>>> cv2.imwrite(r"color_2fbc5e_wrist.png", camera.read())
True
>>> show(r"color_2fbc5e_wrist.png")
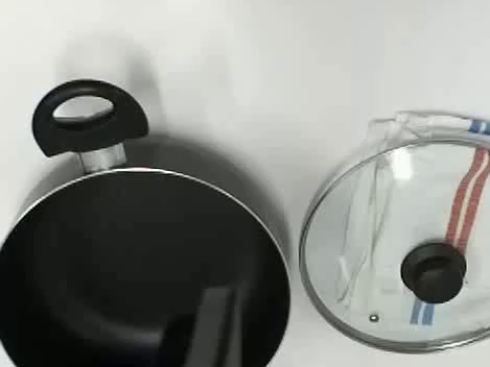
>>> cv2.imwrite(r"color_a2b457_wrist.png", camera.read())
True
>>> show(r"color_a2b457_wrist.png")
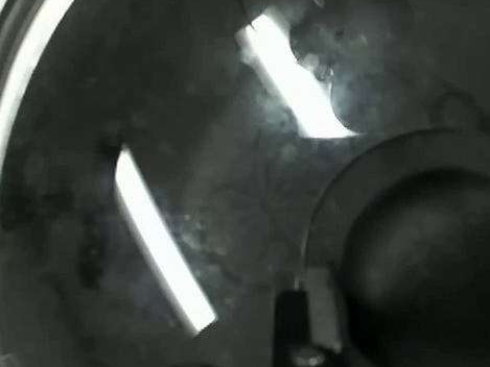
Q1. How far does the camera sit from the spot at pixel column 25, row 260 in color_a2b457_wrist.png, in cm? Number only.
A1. 22.6

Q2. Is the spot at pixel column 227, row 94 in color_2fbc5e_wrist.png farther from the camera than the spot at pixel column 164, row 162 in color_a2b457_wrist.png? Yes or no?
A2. yes

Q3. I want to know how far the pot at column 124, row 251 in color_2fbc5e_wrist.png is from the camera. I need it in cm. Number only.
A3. 73.3

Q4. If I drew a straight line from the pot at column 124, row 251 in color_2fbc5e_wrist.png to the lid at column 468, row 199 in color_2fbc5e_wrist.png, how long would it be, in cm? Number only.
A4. 32.6

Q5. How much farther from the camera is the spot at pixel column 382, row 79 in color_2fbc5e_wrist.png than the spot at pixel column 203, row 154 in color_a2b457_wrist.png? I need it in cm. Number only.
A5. 45.2

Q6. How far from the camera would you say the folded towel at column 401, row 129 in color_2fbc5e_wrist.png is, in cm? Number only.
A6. 68.8

